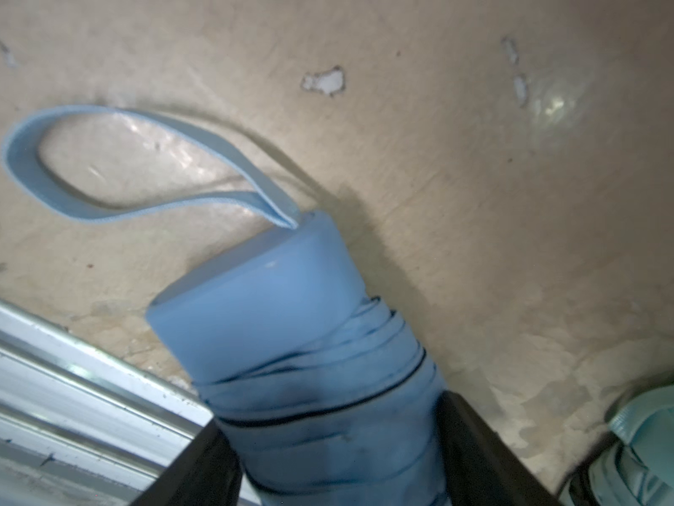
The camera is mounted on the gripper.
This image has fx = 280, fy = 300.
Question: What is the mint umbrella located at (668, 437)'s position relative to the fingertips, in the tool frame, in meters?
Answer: 0.122 metres right, 0.020 metres down and 0.005 metres forward to get there.

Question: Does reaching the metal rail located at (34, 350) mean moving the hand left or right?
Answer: left

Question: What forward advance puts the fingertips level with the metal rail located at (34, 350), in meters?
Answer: 0.011 metres forward.

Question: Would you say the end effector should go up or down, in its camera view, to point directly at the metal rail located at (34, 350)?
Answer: Up.

